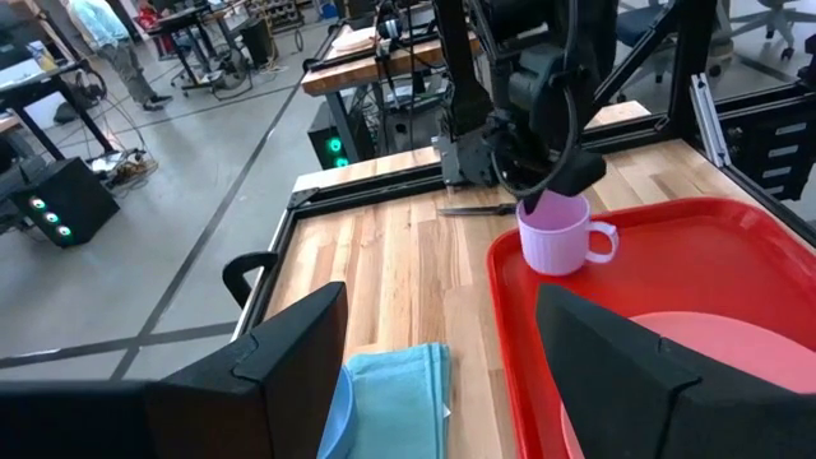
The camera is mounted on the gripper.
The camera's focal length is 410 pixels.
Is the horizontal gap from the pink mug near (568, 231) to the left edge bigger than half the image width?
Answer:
yes
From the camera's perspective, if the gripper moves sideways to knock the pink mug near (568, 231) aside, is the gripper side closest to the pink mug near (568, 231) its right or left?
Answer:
right
